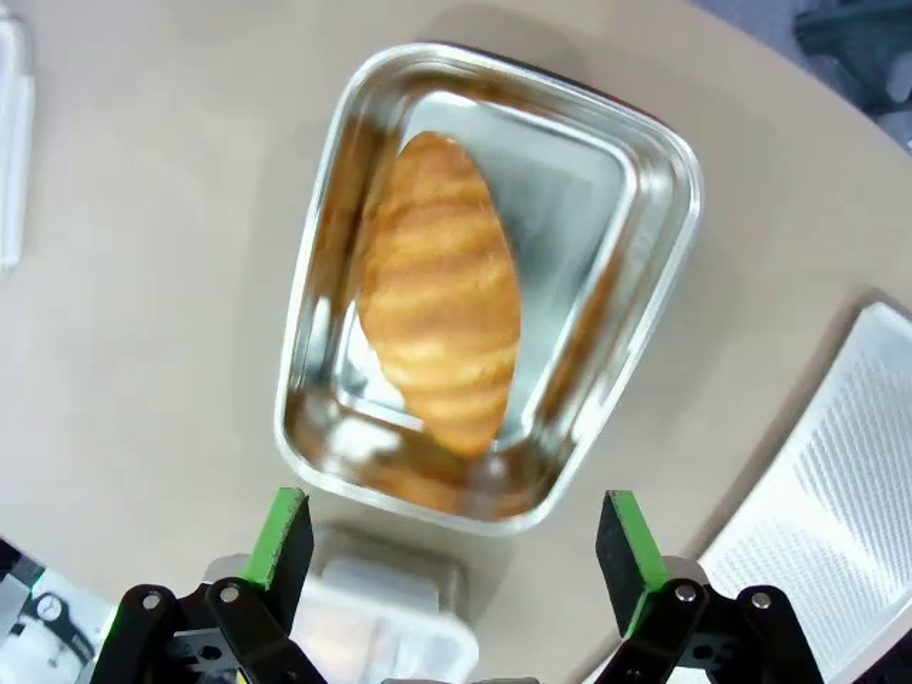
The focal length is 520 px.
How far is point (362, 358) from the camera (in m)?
0.251
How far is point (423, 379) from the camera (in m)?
0.207
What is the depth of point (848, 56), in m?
0.701
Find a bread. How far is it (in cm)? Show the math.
Position in the image: (438, 302)
Endpoints: (361, 294), (519, 294)
Size in the image = 519 - 361 = 158 px
Physical size ~ 6.3 cm
Distance from the camera = focal length * physical size / size in the image = 520 * 6.3 / 158 = 20.7 cm
